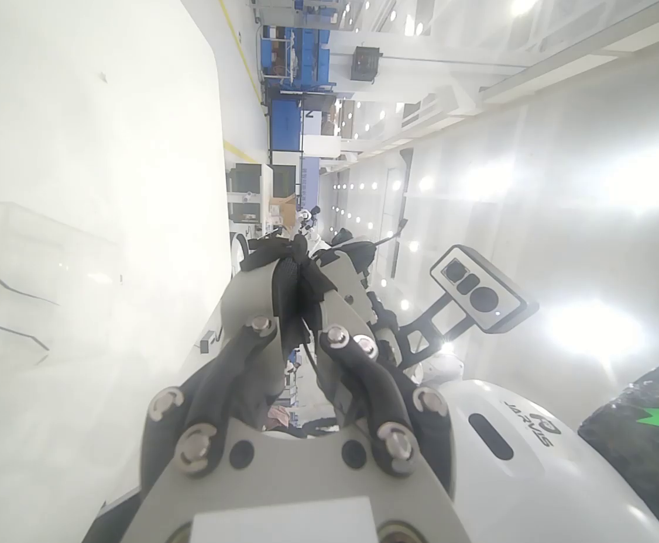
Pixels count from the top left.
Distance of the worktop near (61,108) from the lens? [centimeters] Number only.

20

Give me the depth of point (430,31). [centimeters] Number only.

481

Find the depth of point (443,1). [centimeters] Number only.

449

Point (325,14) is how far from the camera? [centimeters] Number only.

415

